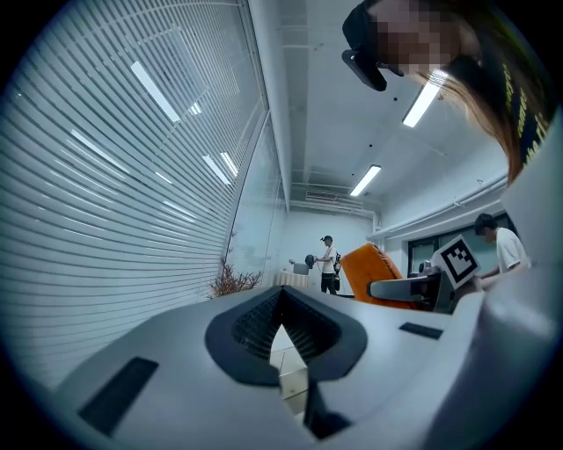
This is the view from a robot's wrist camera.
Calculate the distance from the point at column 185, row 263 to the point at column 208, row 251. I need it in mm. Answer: 151 mm.
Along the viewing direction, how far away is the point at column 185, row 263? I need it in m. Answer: 0.448 m.
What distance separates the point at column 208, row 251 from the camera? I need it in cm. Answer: 59.6 cm.
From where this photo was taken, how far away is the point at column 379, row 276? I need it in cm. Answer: 17.8 cm.
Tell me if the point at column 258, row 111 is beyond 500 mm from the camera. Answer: Yes.
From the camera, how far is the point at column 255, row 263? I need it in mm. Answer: 1384 mm.
